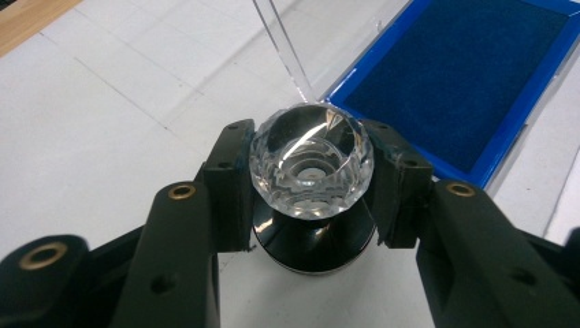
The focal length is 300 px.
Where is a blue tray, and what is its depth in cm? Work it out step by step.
Location: (450, 78)
Opposite edges: (400, 18), (533, 107)
Size in the image = sqrt((533 - 400)^2 + (107 - 18)^2) = 160 px
True size: about 8.3 cm
Distance = focal length * true size / size in the image = 300 * 8.3 / 160 = 15.6 cm
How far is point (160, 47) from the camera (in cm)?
20.5
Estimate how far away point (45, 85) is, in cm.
20.0
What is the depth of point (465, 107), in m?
0.143
